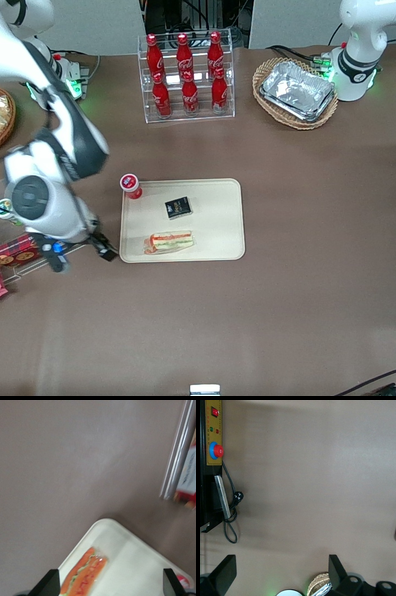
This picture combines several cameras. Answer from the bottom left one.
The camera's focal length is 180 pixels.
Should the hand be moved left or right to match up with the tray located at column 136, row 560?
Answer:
Should be right.
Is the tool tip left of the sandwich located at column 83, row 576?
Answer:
No.
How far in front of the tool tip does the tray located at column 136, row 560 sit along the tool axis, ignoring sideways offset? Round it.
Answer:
21 cm or so.
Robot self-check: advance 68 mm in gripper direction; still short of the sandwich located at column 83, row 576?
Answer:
Yes.
